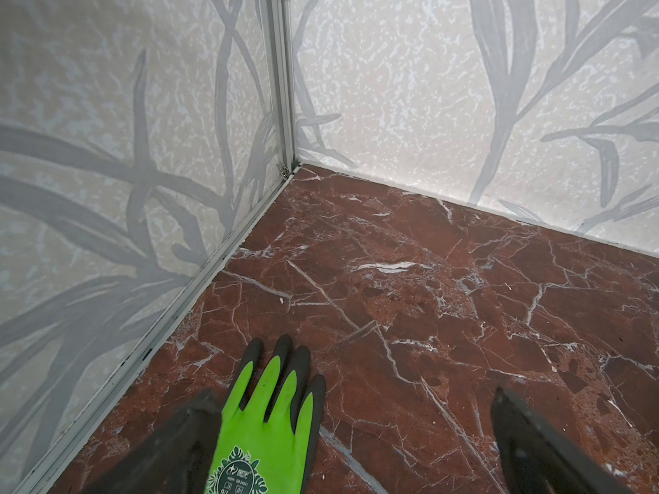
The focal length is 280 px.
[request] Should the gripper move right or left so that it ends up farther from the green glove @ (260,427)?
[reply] Right.
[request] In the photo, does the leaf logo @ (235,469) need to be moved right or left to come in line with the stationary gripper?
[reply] Right.
